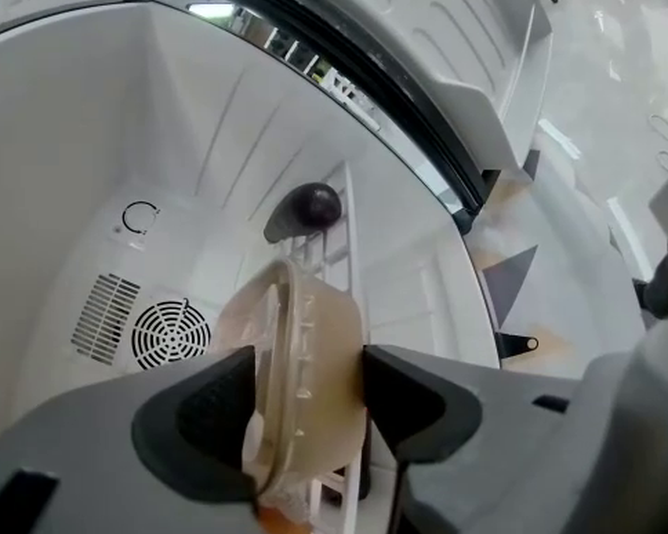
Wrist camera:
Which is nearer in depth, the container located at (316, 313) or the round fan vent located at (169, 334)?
the container

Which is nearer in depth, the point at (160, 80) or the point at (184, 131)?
the point at (160, 80)

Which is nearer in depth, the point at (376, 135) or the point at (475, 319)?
the point at (376, 135)

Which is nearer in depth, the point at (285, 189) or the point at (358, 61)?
the point at (358, 61)

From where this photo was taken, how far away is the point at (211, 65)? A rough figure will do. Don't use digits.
eleven centimetres

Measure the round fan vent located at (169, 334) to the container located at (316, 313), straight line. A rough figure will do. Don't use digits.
eighteen centimetres

